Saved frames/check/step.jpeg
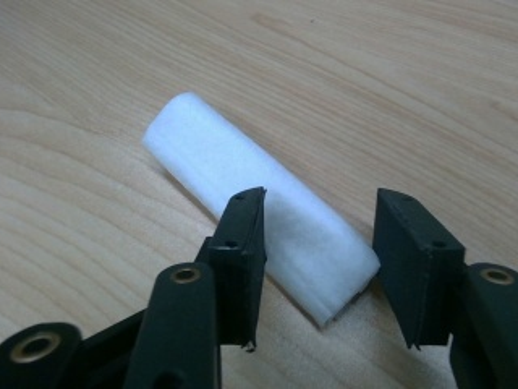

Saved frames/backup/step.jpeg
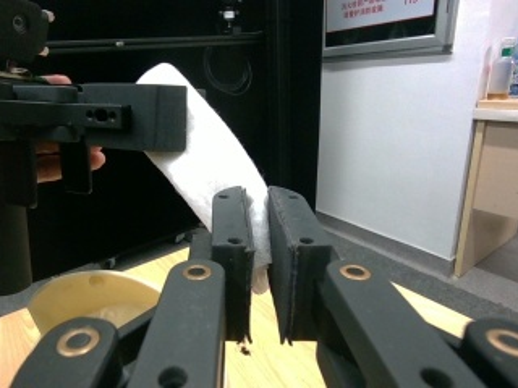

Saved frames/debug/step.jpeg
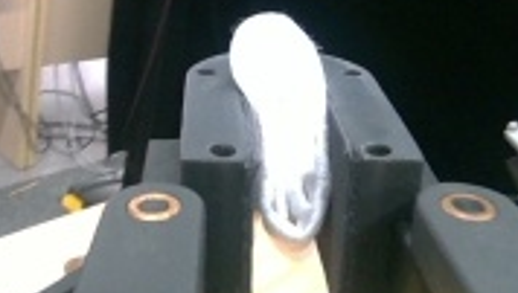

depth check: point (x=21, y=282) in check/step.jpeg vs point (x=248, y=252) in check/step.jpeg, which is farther Point (x=21, y=282) in check/step.jpeg
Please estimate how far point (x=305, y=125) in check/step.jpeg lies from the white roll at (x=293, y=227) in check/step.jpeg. 60 mm
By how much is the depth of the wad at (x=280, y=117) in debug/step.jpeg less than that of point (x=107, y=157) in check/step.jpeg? 51 mm
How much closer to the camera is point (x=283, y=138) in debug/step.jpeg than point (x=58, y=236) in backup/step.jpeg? 1219 mm
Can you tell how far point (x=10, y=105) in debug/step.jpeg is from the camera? 1716 mm
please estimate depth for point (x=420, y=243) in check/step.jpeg 67 mm
